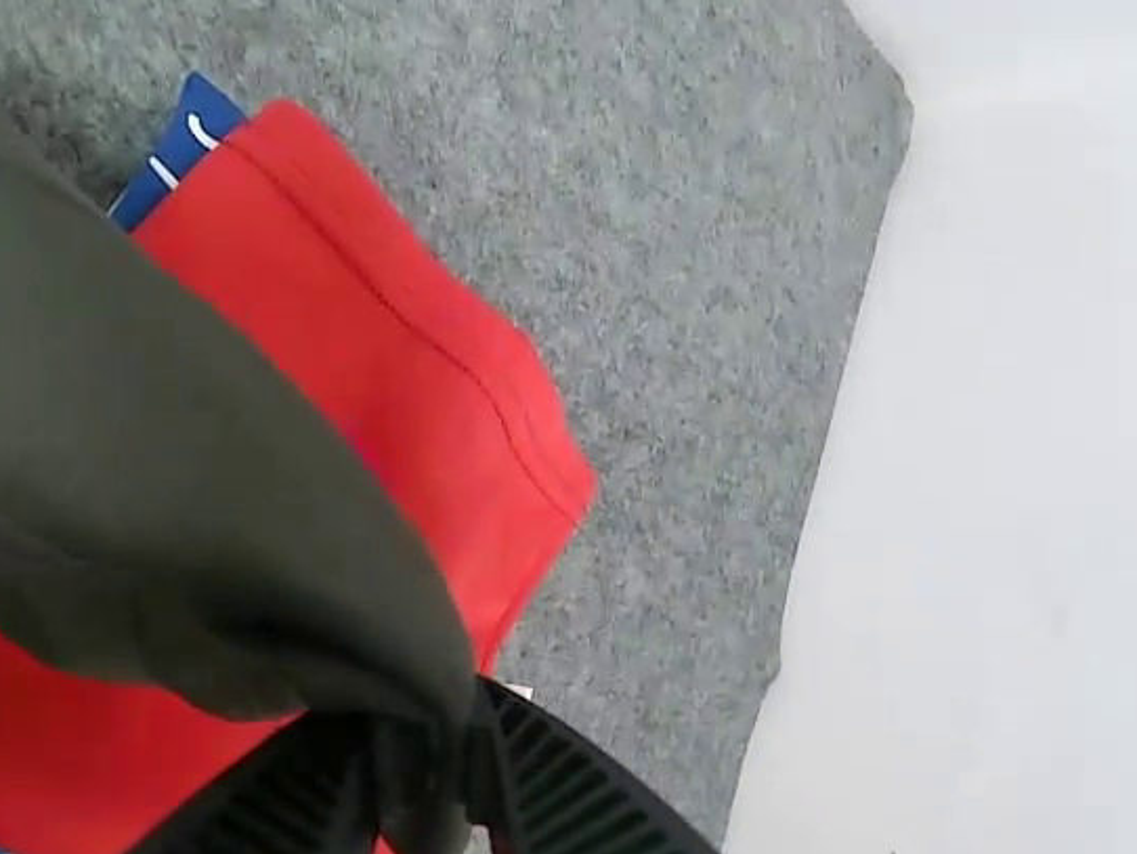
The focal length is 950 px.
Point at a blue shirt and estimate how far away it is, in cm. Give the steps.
Location: (175, 145)
Edges: (124, 189), (221, 91)
Span in pixels = √((221 − 124)² + (189 − 91)²) = 138 px
Actual span ≈ 3.4 cm
Depth = focal length × actual span / span in pixels = 950 × 3.4 / 138 = 23.4 cm
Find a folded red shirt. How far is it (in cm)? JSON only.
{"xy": [374, 420], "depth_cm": 23.3}
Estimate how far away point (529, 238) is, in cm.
31.5
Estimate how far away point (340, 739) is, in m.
0.113
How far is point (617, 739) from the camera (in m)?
0.370
